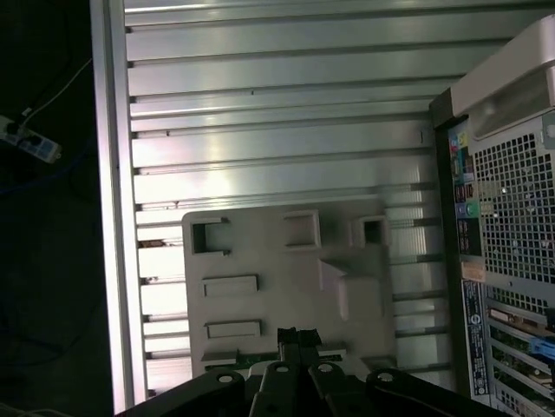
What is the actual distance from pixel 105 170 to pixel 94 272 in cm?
95.8

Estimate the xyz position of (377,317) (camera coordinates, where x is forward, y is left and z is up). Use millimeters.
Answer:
(227, -67, -69)

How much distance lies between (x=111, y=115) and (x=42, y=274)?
1062 mm

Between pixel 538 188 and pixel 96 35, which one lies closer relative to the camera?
pixel 538 188

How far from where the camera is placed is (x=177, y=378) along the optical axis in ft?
1.20

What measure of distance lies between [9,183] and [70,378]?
0.70 m

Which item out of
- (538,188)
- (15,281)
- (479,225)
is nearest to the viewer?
(538,188)

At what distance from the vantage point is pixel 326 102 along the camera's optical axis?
38.0cm

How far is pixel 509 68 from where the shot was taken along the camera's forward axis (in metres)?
0.25

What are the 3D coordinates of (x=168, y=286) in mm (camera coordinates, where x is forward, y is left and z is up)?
(368, 117, -79)

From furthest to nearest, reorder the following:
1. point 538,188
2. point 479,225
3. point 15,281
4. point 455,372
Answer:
point 15,281 → point 455,372 → point 479,225 → point 538,188

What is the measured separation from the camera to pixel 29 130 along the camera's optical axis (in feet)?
3.80

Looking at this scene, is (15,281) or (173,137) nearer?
(173,137)

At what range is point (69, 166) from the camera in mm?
1186

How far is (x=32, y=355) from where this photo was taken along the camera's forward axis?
116.1 cm

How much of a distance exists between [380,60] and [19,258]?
131.3 centimetres

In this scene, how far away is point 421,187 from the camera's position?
14.89 inches

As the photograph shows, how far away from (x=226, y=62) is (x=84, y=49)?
1122 mm

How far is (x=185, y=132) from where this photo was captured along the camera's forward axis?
377 mm

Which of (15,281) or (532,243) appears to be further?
(15,281)

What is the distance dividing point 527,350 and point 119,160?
1.422ft

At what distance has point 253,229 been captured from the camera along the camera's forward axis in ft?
1.20

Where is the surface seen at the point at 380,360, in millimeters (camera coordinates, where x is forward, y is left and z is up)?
(363, -110, -157)
